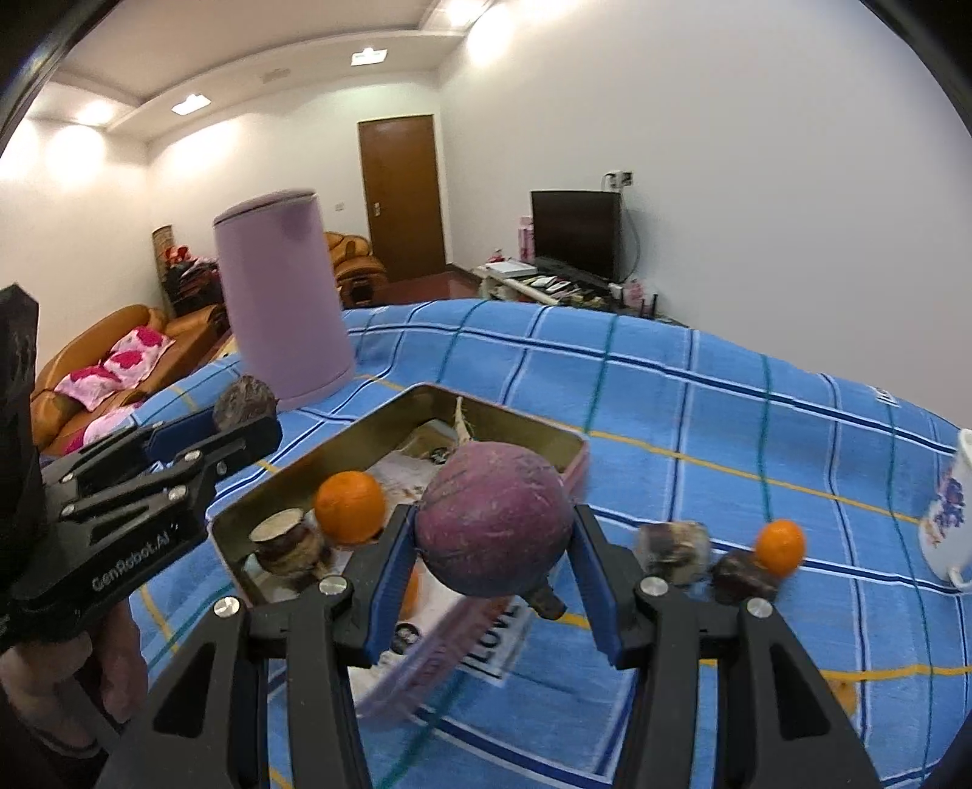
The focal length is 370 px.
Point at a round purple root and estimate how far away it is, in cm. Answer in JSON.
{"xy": [494, 521], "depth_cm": 9.1}
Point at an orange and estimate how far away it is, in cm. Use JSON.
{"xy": [349, 502], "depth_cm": 20.5}
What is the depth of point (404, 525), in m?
0.10
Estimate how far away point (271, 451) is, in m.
0.14
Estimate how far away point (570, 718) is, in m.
0.12
